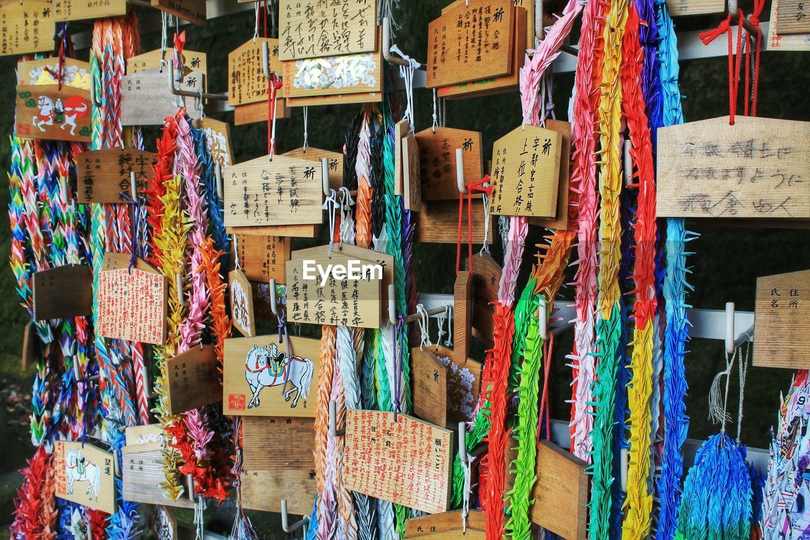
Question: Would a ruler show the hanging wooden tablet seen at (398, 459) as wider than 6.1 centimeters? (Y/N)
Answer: Y

